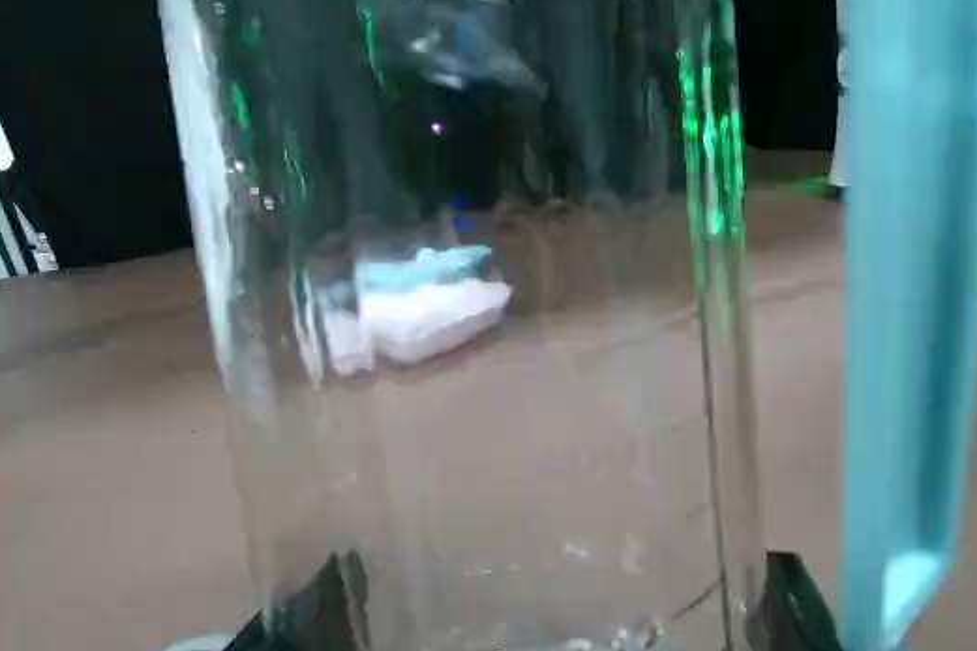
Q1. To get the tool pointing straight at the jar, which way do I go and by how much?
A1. left: 1 centimetre, up: 9 centimetres

